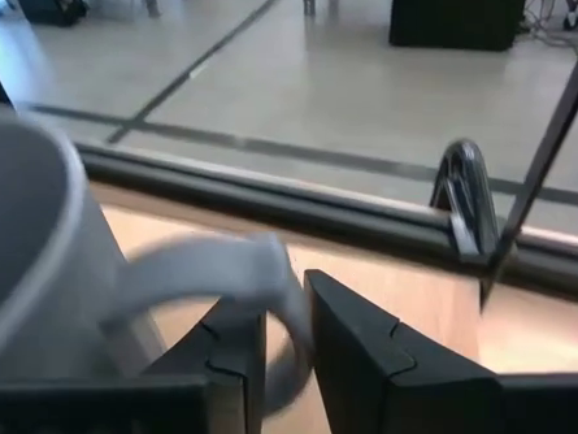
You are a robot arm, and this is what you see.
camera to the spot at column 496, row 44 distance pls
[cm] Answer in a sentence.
The distance from the camera to the spot at column 496, row 44 is 218.1 centimetres.

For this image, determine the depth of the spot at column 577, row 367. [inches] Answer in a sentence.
From the lens, the spot at column 577, row 367 is about 7.2 inches away.

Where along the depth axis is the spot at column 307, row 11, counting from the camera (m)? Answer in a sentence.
The spot at column 307, row 11 lies at roughly 2.807 metres from the camera.

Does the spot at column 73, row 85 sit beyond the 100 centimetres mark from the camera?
yes

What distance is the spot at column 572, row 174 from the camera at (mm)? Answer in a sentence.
From the lens, the spot at column 572, row 174 is about 1544 millimetres away.

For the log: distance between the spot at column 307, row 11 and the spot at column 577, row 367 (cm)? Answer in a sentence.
The direct distance between the spot at column 307, row 11 and the spot at column 577, row 367 works out to 298.7 centimetres.

